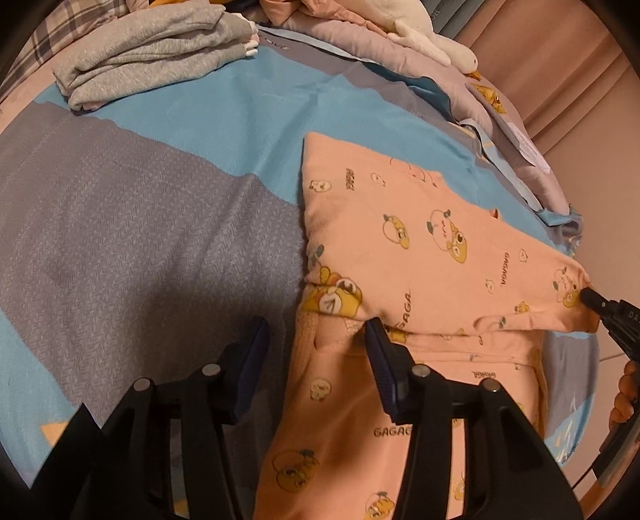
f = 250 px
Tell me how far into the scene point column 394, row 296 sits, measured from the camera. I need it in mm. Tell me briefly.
The z-distance from the camera to point column 394, row 296 is 116mm.

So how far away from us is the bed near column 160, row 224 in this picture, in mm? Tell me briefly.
The range from the camera to the bed near column 160, row 224 is 113mm.

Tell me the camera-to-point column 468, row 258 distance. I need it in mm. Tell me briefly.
Point column 468, row 258 sits 184mm from the camera.

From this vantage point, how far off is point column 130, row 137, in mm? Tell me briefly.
The depth of point column 130, row 137 is 126mm.

